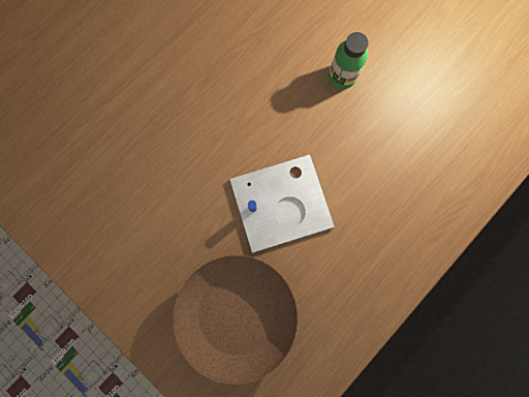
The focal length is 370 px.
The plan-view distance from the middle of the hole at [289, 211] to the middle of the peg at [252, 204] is 5.4 centimetres.
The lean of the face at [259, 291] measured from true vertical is 89°.
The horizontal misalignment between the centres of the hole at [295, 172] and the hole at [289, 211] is 5.9 centimetres.
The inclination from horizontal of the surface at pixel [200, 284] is 38°.
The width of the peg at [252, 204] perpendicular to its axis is 1.2 centimetres.
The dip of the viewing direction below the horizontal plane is 81°.
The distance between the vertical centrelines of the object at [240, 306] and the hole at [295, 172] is 22.0 centimetres.
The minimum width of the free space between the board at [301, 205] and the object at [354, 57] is 11.8 centimetres.
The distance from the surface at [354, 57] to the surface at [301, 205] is 21.7 centimetres.
